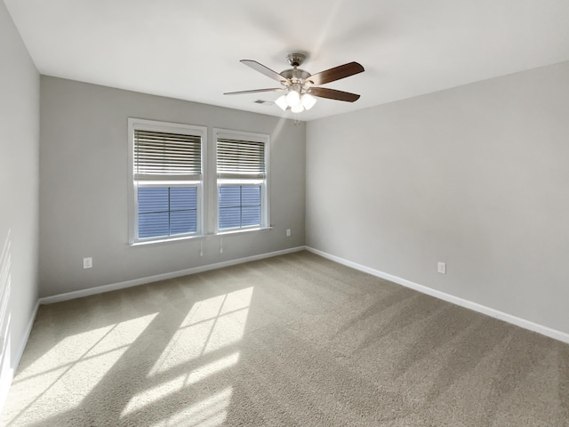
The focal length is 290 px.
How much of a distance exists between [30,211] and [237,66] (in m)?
2.28

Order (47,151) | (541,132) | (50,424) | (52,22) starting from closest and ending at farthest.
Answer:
(50,424) < (52,22) < (541,132) < (47,151)

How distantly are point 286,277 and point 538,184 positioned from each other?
9.46ft

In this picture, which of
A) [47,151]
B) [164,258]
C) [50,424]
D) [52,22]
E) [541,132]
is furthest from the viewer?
[164,258]

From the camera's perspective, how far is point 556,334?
2.51 m

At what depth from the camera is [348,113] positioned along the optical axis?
4367 millimetres

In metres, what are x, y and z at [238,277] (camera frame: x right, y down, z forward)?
(-0.63, 0.87, 3.95)

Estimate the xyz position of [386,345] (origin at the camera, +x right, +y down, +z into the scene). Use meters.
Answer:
(0.85, 1.10, 2.38)

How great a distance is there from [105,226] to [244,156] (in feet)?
6.96

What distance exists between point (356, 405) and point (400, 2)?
244 centimetres

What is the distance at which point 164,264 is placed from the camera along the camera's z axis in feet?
12.6

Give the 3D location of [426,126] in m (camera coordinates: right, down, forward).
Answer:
(1.68, -1.03, 3.41)

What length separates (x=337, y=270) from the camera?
425 cm

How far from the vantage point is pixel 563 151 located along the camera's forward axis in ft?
8.02

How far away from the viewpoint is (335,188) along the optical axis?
4.66 m

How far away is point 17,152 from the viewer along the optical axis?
6.89 feet

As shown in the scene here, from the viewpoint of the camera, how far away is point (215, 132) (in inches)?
162

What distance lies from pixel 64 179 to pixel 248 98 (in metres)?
2.30

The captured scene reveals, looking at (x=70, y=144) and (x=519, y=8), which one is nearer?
(x=519, y=8)

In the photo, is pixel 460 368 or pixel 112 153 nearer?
pixel 460 368

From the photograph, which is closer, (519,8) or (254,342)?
(519,8)

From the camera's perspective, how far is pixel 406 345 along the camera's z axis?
2.38 metres

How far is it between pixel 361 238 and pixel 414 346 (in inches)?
80.9
